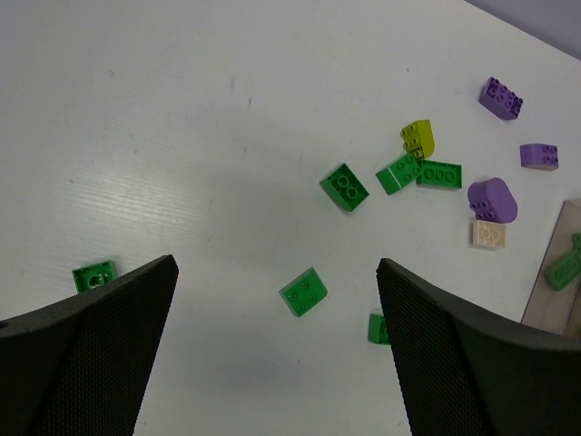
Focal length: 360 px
[request] Reading the picture as a north-up map, is the dark green lego at (378, 335) further south than the purple rounded brick at (493, 203)?
[reply] Yes
[request] If the dark green lego at (378, 335) were pushed to the right in the image, would it end up nearer the photo's centre?
[reply] No
[request] Moving a pointer leftward across the image, is the dark green lego at (378, 335) reached after the purple rounded brick at (493, 203)?
[reply] Yes
[request] With pixel rows counted downward from the top edge, which has the smaller row number, the dark green lego at (378, 335) or the purple rounded brick at (493, 203)?
[reply] The purple rounded brick
[request] If the partly hidden green brick at (305, 291) and the purple rounded brick at (493, 203) swapped places, which one would move rightward in the picture, the purple rounded brick at (493, 203) or the partly hidden green brick at (305, 291)?
[reply] The partly hidden green brick
